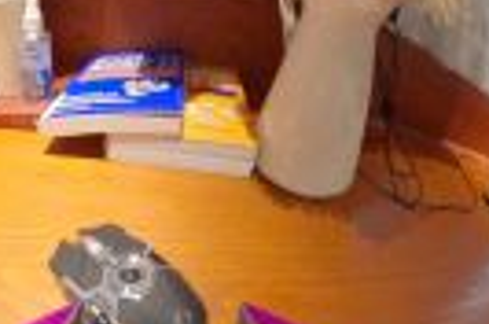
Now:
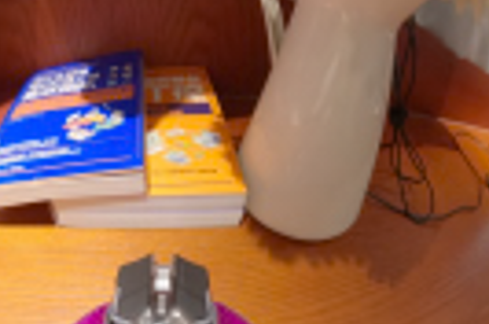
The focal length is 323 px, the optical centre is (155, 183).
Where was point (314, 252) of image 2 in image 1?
[309, 205]
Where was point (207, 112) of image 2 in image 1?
[234, 96]
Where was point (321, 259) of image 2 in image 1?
[314, 211]
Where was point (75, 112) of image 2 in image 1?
[131, 79]
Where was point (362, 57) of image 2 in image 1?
[344, 47]
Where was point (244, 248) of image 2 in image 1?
[252, 193]
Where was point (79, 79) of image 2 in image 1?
[135, 61]
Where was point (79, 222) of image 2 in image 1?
[124, 157]
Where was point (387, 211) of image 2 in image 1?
[379, 193]
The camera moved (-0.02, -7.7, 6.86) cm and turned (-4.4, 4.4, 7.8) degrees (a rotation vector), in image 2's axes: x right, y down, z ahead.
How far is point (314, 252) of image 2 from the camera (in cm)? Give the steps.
In image 1: (309, 205)
Lens distortion: too large to triangulate
Depth: about 23.9 cm
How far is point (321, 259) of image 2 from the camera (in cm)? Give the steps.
In image 1: (314, 211)
Lens distortion: too large to triangulate
Depth: about 23.3 cm
